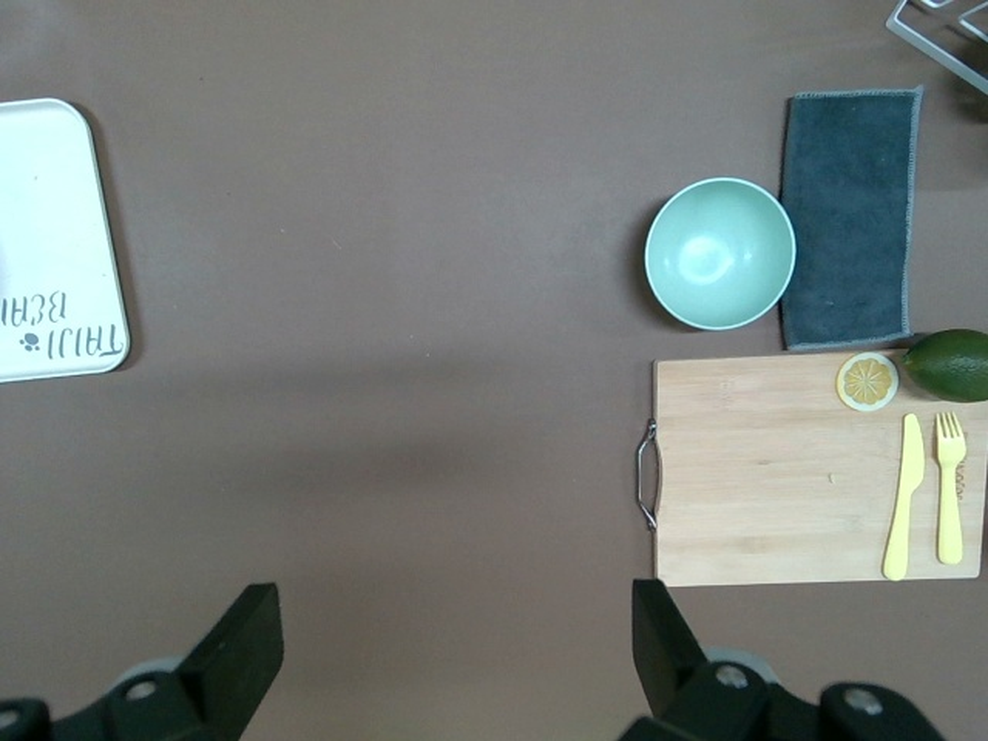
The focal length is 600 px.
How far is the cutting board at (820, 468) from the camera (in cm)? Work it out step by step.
Physical size ≈ 23.6 cm
Edge pixels: (817, 355), (824, 581)
Size in the image = √((824 - 817)² + (581 - 355)²) = 226 px
Depth = focal length × physical size / size in the image = 600 × 23.6 / 226 = 62.7 cm
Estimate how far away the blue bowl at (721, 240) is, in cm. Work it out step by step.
Physical size ≈ 13.5 cm
Edge pixels: (720, 178), (720, 329)
Size in the image = 329 - 178 = 151 px
Depth = focal length × physical size / size in the image = 600 × 13.5 / 151 = 53.6 cm
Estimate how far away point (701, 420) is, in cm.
59.1
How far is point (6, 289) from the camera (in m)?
0.599
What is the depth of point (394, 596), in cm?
63.8
